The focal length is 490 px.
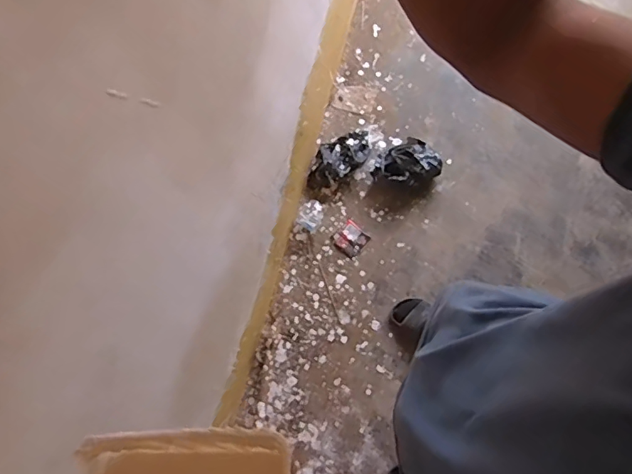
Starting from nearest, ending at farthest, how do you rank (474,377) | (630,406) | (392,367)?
(630,406) < (474,377) < (392,367)

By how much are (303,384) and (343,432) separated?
0.168 meters

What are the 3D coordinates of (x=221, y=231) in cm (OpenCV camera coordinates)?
(-16.8, -0.9, 88.3)

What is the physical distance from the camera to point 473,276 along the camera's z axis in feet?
4.617

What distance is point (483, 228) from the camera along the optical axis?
4.665ft

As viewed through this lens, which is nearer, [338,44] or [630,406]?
[630,406]

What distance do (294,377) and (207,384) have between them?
0.442 m

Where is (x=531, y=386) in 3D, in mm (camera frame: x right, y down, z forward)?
(157, 108, 343)

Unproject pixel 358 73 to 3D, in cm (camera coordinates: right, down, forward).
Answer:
(13.5, -51.9, 153.6)

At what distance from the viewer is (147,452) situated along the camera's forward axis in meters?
0.397

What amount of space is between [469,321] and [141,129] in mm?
417

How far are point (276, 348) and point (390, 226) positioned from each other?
19.10 inches

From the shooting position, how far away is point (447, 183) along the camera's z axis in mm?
1448

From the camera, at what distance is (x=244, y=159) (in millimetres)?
908

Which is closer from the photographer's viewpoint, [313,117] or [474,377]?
[474,377]

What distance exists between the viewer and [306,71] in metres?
1.108

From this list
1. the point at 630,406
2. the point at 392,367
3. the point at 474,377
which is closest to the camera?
the point at 630,406

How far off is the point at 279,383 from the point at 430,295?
1.620ft

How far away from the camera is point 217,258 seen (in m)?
0.904

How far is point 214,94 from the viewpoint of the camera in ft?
2.281

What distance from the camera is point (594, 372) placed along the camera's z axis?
0.908 ft

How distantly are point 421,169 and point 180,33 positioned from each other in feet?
3.110

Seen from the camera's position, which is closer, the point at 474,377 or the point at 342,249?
the point at 474,377
